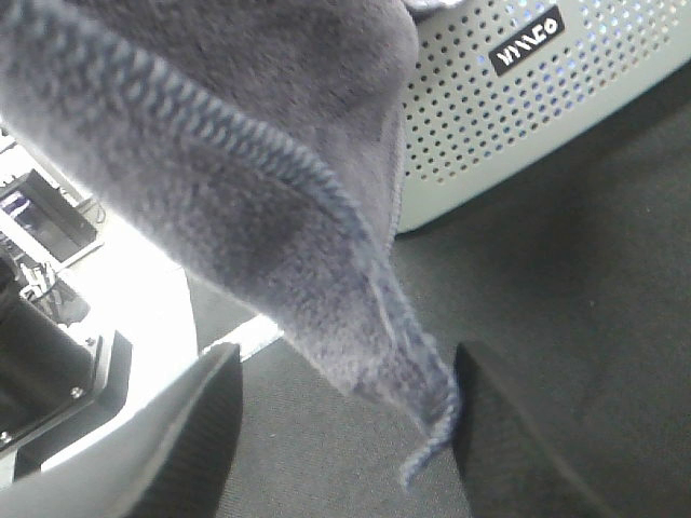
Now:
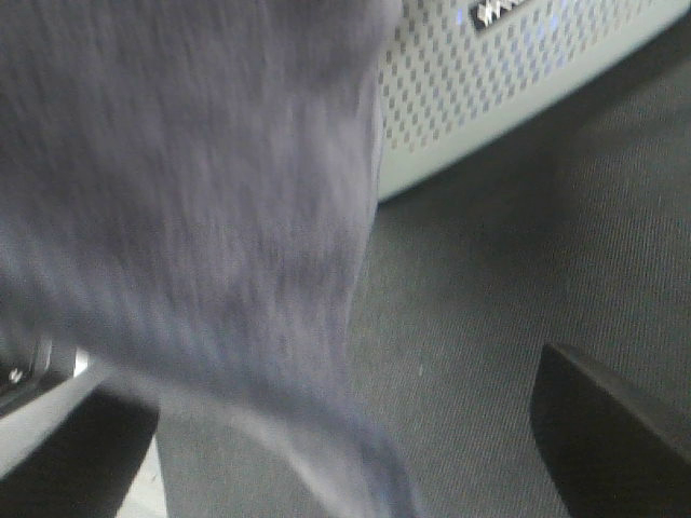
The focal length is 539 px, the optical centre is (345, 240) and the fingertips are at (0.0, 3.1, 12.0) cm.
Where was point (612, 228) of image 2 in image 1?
[633, 247]
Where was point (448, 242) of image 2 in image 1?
[476, 266]
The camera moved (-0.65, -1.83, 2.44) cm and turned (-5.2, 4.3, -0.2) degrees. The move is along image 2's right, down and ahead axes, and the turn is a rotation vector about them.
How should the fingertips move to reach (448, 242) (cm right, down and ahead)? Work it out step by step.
Match in image 1: (476, 266)
Lens distortion: small
Without the rotation = (476, 266) rotated by (5.2, -4.3, 0.2) degrees = (434, 217)
Disparity in y = 217 - 242 = -25 px
Pixels from centre = 217 - 240 = -23 px
Depth = (focal length · move down - pixels from centre · move ahead) / disparity = (539 · (-1.83) - (-23) · 2.44) / (-25) = (-986.37 - (-56.12)) / (-25) = -930.25 / (-25) = 37.2 cm
Right of the camera = (x - centre x) · depth / focal length = (448 - 345) · 37.2 / 539 = 7.1 cm
Down from the camera = (y - centre y) · depth / focal length = (242 - 240) · 37.2 / 539 = 0.1 cm
From the fingertips = (right, down, depth) - fingertips = (7.1, 0.1, 37.2) - (0.0, 3.1, 12.0) = (7.1, -3.0, 25.2) cm
Between the fingers? no
